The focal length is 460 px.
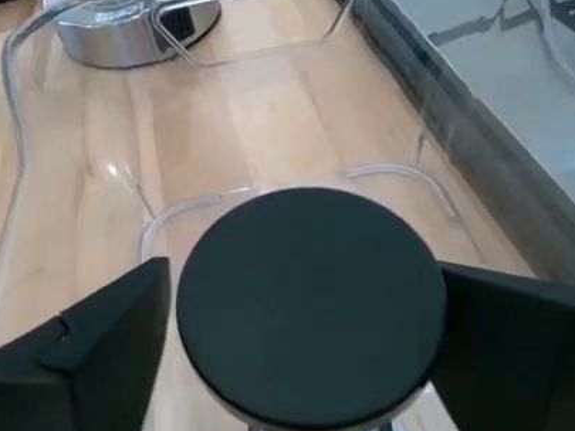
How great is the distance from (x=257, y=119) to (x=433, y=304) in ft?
0.67

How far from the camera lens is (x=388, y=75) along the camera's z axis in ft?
0.93

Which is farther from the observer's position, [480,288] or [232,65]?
[232,65]

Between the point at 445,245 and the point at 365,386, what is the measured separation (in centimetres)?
14.7

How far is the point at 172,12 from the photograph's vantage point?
0.30 metres

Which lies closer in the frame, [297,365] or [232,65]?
[297,365]

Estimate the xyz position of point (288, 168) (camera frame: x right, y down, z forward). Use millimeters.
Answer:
(0, -25, 241)

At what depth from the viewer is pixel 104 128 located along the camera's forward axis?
10.69 inches

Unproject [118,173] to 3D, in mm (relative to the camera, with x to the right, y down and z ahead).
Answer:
(-94, -23, 247)

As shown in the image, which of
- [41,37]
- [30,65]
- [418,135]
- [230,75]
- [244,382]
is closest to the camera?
[244,382]

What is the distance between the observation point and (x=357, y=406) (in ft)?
0.23

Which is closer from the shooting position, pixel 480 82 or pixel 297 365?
pixel 297 365

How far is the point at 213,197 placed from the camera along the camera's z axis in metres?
0.23

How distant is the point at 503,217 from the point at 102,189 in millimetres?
196

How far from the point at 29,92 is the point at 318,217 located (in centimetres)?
29.5

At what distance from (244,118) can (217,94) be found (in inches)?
1.23

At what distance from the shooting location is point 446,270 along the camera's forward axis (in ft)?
0.30

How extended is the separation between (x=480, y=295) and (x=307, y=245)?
0.03 m

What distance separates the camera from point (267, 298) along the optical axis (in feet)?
0.26

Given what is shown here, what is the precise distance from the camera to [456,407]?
88 millimetres

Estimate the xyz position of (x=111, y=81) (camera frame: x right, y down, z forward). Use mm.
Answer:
(-120, -92, 302)

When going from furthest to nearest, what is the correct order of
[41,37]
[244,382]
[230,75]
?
[41,37]
[230,75]
[244,382]

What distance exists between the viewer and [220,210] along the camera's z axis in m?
0.23
